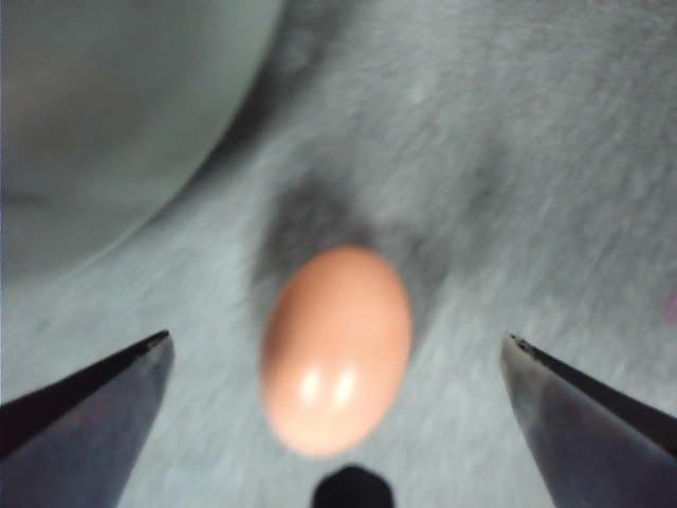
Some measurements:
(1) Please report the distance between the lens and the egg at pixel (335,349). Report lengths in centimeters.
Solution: 12.6cm
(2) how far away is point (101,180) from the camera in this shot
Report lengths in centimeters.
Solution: 15.0cm
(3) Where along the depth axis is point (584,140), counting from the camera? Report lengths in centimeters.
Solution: 14.8cm
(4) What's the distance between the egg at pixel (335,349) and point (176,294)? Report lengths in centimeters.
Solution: 7.0cm
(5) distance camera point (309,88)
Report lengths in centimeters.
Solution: 15.5cm
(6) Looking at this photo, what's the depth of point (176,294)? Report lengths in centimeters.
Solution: 16.6cm
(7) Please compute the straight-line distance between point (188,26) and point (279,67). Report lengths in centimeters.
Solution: 3.0cm
